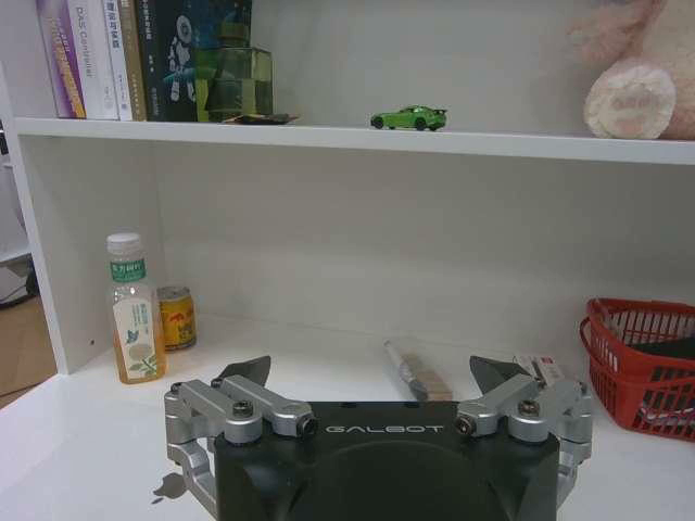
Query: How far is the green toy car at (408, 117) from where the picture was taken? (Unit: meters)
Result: 0.444 m, roughly.
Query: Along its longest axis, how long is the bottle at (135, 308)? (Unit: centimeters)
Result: Roughly 20.8 cm.
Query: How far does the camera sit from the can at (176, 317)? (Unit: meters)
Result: Depth: 0.646 m.
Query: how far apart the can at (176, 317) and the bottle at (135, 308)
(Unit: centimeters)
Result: They're about 9.7 cm apart.
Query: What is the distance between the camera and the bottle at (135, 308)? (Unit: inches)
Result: Around 21.8 in.
